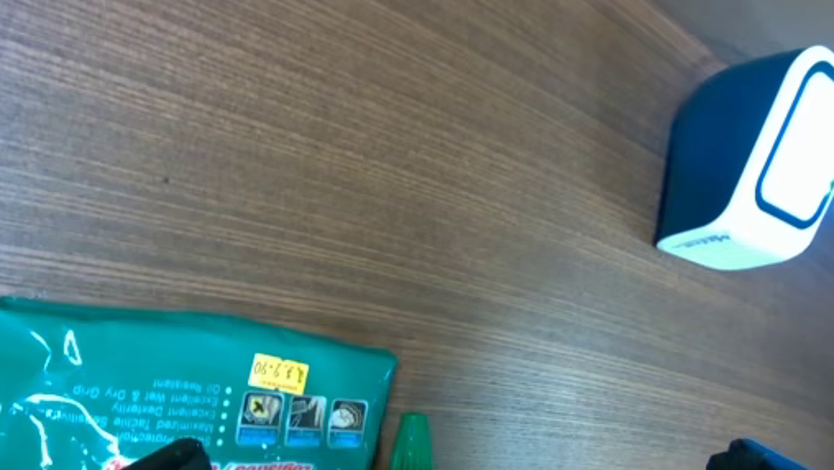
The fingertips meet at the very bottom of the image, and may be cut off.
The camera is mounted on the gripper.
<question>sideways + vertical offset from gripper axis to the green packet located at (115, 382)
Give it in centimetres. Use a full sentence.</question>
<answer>In the gripper's frame, pointing the fingers straight at the green packet located at (115, 382) calls for a shift of 11.9 cm left and 3.7 cm down.</answer>
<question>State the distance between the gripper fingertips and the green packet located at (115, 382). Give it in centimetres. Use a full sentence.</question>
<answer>Measured at the fingertips, my distance to the green packet located at (115, 382) is 14.5 cm.</answer>
